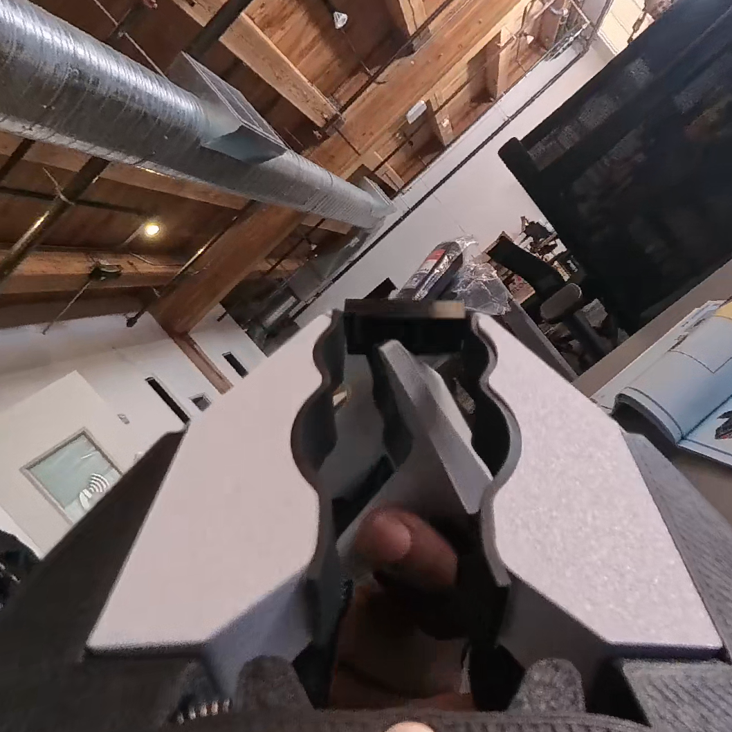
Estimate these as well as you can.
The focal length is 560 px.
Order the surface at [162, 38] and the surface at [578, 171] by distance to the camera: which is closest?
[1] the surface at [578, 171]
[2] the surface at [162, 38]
1
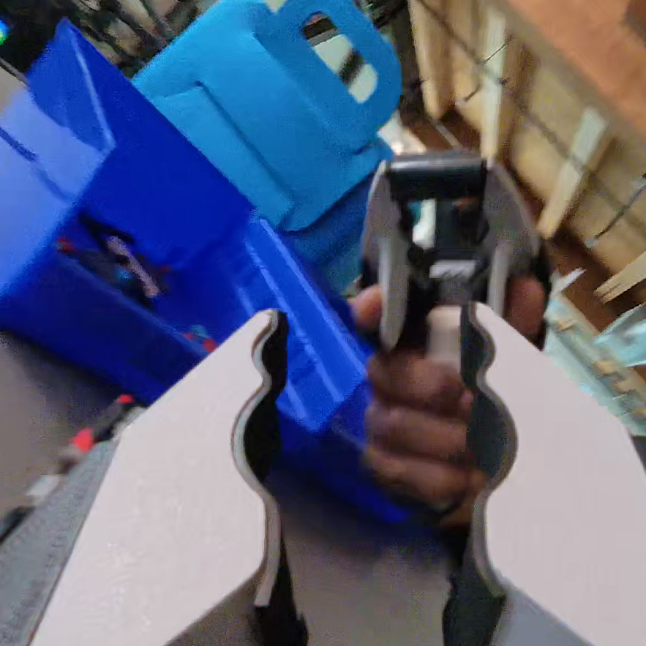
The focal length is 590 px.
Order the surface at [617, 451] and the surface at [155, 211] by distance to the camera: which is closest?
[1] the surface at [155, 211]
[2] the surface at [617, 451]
2
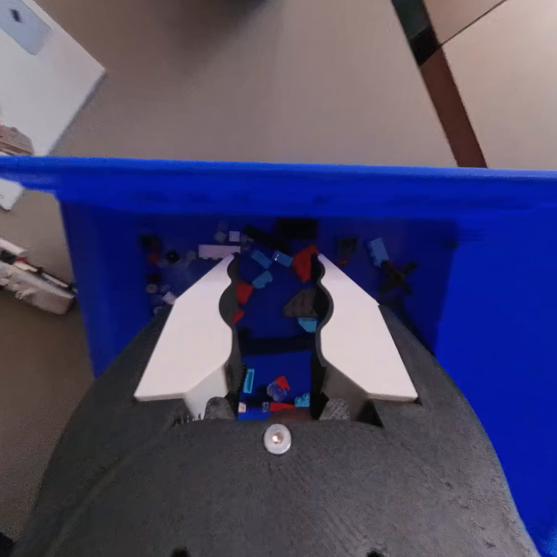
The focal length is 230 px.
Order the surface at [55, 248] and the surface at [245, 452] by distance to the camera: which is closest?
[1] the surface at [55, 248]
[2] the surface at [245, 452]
2
